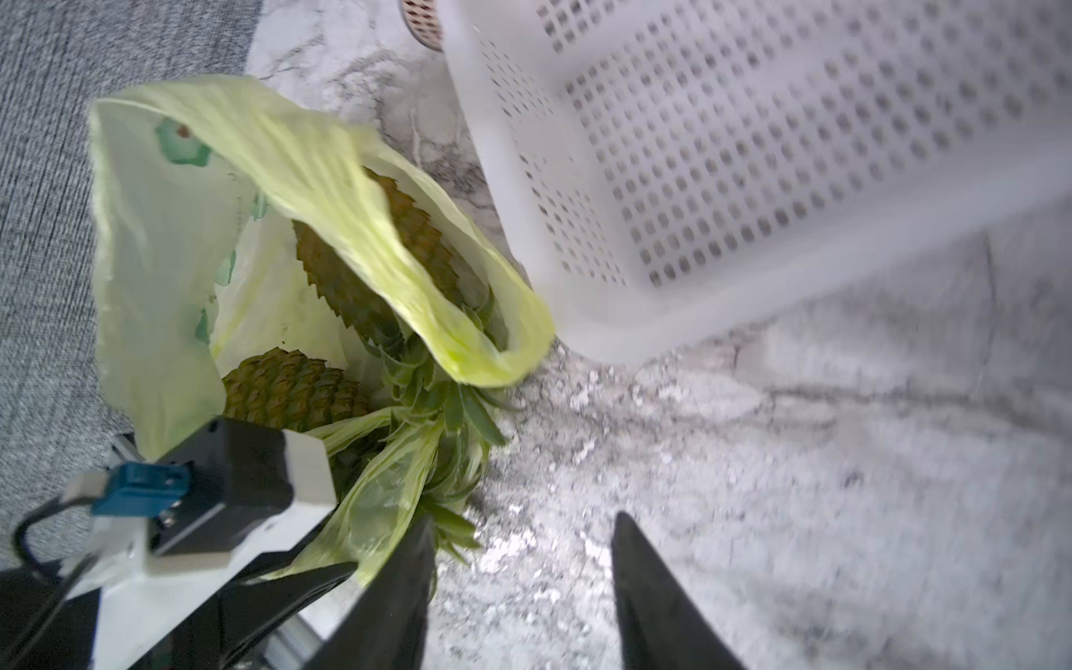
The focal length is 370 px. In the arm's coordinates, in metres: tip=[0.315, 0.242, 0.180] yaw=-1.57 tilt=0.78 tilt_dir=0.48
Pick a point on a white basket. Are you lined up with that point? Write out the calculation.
White basket: pixel (727, 152)
Going straight down, the gripper lands at: (630, 461)
Offset right in the picture ≈ 0.072 m
Offset up in the picture ≈ 0.184 m
Picture right, in the arm's axes = (cos(yaw), sin(yaw)) = (cos(-1.57), sin(-1.57)) = (0.001, -1.000)
Picture up, in the arm's axes = (-sin(yaw), cos(yaw)) = (1.000, 0.001)
Move = offset right * picture right + offset up * picture up = 0.072 * (0.001, -1.000) + 0.184 * (1.000, 0.001) = (0.184, -0.072) m
Goal = tip + move = (0.315, 0.242) + (0.184, -0.072) = (0.499, 0.170) m
Distance to move = sqrt(0.184^2 + (-0.072)^2) = 0.198 m
Lined up (within 0.02 m)? 0.198 >= 0.02, so no
